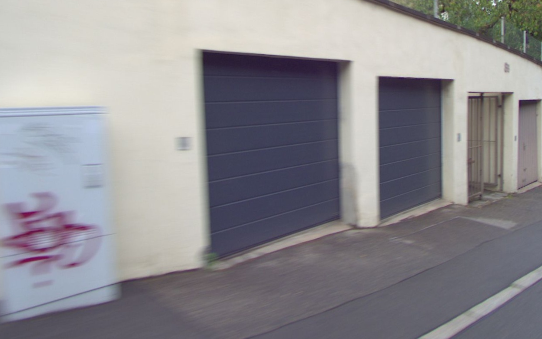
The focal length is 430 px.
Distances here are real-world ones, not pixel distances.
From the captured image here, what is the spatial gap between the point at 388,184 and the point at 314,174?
1715 millimetres

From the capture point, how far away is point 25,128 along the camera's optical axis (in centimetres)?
315

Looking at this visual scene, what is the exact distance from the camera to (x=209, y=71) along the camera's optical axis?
464 centimetres

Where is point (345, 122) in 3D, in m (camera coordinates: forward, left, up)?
(6.24, -1.09, 0.66)

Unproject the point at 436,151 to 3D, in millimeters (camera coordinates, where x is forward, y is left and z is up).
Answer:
(8149, -3169, 326)

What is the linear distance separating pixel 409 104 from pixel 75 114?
5635 millimetres

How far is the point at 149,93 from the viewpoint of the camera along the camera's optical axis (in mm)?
4086

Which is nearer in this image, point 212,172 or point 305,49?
point 212,172

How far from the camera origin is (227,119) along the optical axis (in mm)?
4910

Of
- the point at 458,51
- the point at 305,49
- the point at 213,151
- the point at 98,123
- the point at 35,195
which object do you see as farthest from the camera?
the point at 458,51

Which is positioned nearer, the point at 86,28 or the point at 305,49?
the point at 86,28

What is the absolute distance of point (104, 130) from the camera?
3.52 meters

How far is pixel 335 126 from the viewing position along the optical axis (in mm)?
6227

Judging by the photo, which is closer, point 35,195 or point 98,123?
point 35,195

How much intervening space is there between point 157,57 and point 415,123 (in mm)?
5067

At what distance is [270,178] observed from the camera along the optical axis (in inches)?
211

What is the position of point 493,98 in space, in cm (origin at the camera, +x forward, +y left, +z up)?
(1024, -543, 167)

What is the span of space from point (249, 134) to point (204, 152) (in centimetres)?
67

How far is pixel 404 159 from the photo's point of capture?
7.33m

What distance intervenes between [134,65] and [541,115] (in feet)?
39.3

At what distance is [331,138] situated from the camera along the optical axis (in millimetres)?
6195

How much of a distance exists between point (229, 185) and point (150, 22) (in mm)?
1914

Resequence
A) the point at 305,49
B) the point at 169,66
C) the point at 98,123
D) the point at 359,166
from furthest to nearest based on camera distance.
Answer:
the point at 359,166
the point at 305,49
the point at 169,66
the point at 98,123
